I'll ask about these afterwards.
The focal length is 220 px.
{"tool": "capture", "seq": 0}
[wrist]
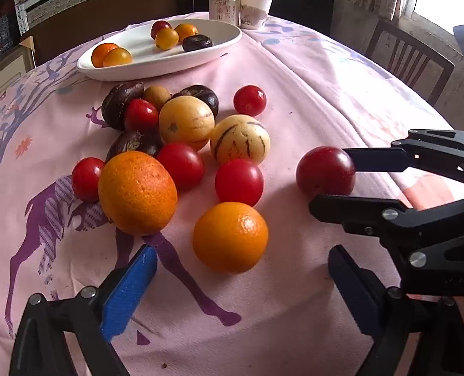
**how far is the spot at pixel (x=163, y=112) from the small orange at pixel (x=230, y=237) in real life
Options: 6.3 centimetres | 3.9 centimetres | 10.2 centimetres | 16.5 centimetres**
10.2 centimetres

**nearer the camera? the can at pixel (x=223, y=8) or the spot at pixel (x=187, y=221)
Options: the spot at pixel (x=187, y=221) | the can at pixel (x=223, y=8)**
the spot at pixel (x=187, y=221)

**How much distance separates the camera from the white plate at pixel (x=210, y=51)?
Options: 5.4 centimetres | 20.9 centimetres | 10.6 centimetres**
20.9 centimetres

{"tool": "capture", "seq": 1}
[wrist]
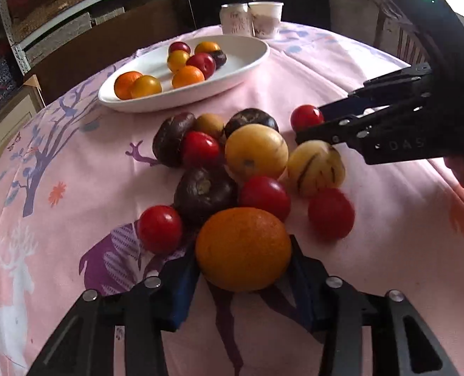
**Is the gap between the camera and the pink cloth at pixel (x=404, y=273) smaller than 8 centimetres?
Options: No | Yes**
No

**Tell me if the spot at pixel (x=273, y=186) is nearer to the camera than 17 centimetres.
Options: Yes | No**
Yes

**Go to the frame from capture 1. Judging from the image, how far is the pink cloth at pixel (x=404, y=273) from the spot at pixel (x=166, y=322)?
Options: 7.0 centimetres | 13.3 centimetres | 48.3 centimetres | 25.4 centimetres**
13.3 centimetres

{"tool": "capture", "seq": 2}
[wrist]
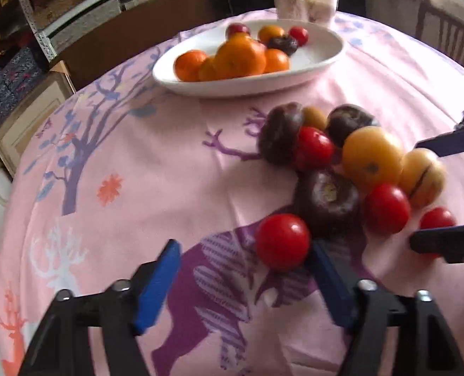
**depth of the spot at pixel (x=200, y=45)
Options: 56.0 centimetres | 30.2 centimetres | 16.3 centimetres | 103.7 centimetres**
30.2 centimetres

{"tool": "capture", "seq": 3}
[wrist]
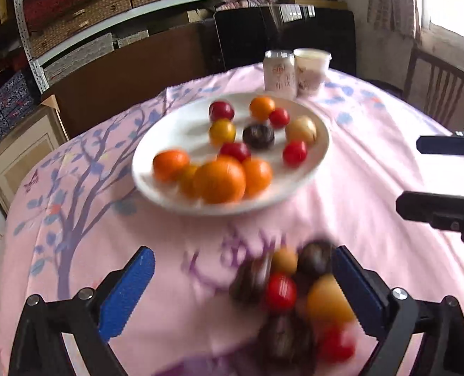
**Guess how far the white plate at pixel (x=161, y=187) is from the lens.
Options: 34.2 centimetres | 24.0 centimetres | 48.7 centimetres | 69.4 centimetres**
24.0 centimetres

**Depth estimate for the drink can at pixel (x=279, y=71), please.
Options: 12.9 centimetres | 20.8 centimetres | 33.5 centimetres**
33.5 centimetres

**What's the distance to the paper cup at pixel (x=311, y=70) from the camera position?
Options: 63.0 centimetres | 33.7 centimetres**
33.7 centimetres

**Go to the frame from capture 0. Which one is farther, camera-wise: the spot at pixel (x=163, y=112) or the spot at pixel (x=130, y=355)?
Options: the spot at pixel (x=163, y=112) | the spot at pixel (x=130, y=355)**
the spot at pixel (x=163, y=112)

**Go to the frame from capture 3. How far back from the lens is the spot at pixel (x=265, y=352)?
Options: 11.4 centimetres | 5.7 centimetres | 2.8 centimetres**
11.4 centimetres

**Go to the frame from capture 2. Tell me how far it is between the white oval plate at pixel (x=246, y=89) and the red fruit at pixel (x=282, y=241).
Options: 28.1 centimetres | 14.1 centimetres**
14.1 centimetres

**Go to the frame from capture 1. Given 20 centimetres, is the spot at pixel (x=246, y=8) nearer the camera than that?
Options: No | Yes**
No

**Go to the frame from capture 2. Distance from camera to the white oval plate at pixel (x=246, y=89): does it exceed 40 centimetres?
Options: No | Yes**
No

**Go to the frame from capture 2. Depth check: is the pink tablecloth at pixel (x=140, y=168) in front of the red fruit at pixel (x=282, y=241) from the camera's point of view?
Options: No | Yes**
No

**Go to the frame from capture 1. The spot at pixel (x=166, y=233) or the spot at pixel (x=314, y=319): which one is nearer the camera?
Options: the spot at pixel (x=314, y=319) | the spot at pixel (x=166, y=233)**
the spot at pixel (x=314, y=319)

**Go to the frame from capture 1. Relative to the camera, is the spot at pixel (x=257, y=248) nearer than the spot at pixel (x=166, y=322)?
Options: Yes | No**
No

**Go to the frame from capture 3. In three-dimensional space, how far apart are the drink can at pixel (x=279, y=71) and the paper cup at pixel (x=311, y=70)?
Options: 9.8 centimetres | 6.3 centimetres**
6.3 centimetres

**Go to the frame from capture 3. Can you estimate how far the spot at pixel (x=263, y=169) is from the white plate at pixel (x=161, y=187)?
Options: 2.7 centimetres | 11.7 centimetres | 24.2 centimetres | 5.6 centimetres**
11.7 centimetres

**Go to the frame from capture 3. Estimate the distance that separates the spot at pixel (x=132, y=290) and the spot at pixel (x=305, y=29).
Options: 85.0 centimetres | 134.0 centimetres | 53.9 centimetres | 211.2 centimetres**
134.0 centimetres

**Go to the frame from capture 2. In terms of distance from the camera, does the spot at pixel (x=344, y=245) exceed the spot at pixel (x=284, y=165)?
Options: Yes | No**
No

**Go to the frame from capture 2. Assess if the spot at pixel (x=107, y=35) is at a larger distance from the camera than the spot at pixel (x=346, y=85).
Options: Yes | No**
Yes

